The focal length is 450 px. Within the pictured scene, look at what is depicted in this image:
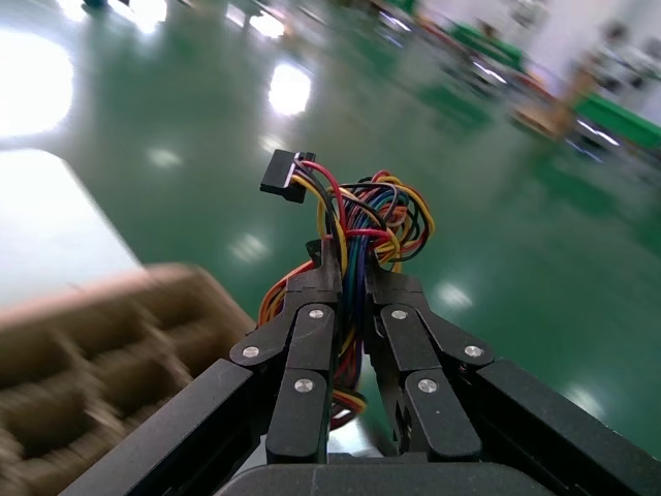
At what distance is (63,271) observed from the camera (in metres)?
0.941

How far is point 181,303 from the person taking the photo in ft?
2.082

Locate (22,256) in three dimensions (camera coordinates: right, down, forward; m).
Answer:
(-0.655, 0.019, 0.932)

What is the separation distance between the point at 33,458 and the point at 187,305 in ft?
0.822

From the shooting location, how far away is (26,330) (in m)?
0.500

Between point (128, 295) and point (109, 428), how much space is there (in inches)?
7.06

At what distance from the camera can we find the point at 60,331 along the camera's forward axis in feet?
1.737

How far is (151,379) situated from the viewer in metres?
0.548

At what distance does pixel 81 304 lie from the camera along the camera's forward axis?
0.539m

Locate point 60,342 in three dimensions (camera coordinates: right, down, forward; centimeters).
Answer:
(-31.9, 11.2, 51.9)

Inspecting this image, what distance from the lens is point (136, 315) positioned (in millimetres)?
587

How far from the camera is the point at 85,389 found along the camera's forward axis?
0.487 metres

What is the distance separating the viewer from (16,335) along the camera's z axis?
49.4cm

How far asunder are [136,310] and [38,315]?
0.114 metres

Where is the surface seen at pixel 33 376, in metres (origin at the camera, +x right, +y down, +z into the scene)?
(-0.363, 0.157, 0.535)
